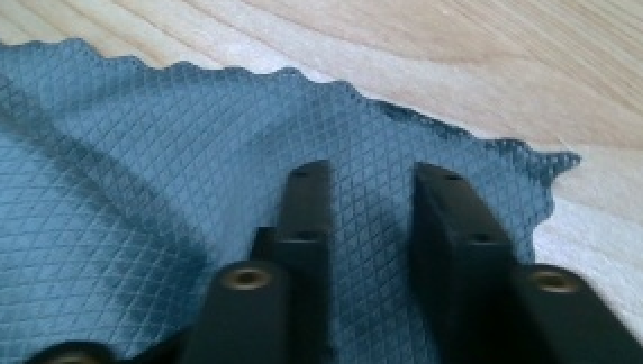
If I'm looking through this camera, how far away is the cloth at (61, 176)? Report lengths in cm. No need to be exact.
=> Maybe 9 centimetres.
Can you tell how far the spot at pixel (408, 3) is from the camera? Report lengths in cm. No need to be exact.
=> The camera is 13 centimetres from the spot at pixel (408, 3).
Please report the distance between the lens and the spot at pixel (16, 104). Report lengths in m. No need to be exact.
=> Its depth is about 0.11 metres.
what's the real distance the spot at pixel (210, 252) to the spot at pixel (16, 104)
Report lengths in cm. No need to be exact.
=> Roughly 5 centimetres in a straight line.
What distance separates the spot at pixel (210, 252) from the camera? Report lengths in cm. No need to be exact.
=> Approximately 10 centimetres.
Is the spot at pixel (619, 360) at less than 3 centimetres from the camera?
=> No.
